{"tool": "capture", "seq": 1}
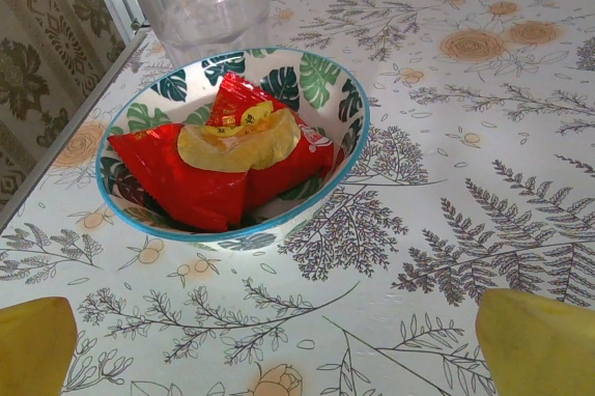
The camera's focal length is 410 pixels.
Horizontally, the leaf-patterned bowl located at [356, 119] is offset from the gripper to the right.
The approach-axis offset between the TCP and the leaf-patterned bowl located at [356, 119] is 9.1 cm.
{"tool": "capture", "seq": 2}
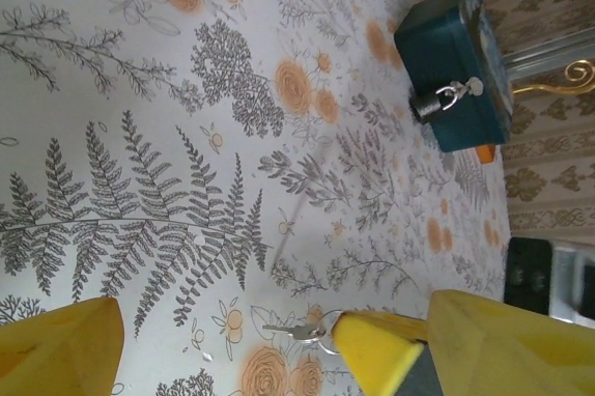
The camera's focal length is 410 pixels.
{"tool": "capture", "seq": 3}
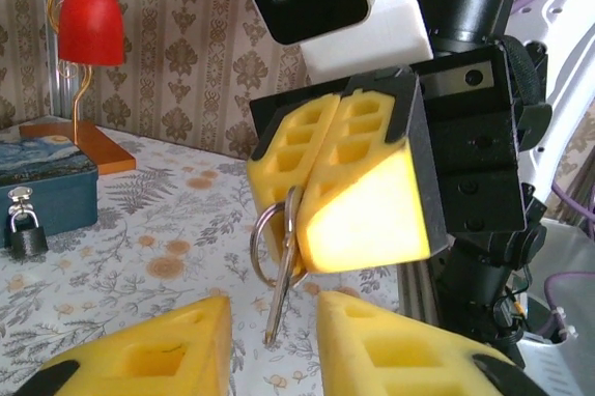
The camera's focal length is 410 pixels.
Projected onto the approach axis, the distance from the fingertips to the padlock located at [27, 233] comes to 27.6 cm.
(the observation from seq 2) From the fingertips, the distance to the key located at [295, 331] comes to 17.4 cm.
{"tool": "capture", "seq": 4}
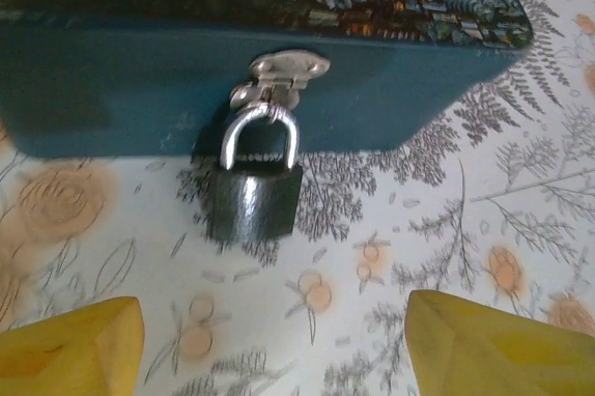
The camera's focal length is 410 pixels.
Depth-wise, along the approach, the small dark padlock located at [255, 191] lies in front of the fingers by 4.8 cm.
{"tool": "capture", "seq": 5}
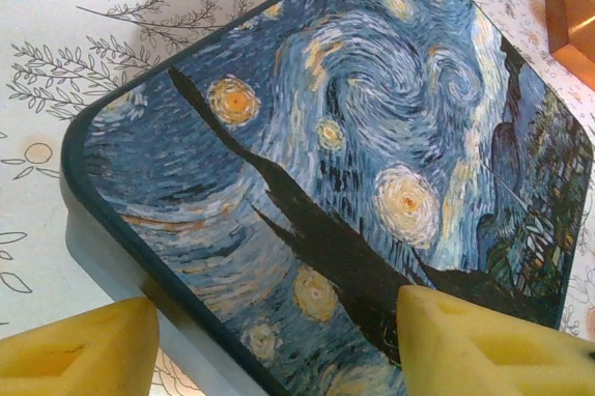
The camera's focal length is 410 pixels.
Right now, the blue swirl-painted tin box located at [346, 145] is 4.9 cm from the gripper tips.
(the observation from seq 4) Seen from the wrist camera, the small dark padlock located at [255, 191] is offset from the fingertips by 0.6 cm left.
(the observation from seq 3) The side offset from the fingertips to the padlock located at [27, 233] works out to 25.3 cm left.
